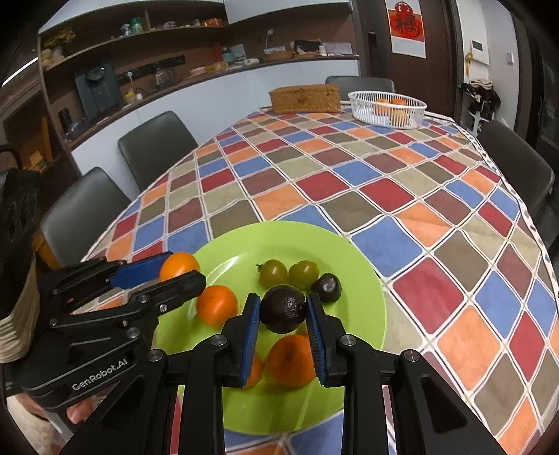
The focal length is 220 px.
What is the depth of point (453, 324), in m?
0.149
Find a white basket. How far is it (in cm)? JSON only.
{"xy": [365, 109], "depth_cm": 52.0}
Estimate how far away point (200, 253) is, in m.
0.242
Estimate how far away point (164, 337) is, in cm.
17.3
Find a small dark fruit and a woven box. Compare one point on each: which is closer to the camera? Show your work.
Small dark fruit: at (327, 286), depth ≈ 17.9 cm
Woven box: at (323, 97), depth ≈ 61.9 cm
Compare the depths: 17.9 < 61.9
Closer to the camera: small dark fruit
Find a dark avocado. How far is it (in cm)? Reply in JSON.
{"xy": [282, 307], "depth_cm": 10.9}
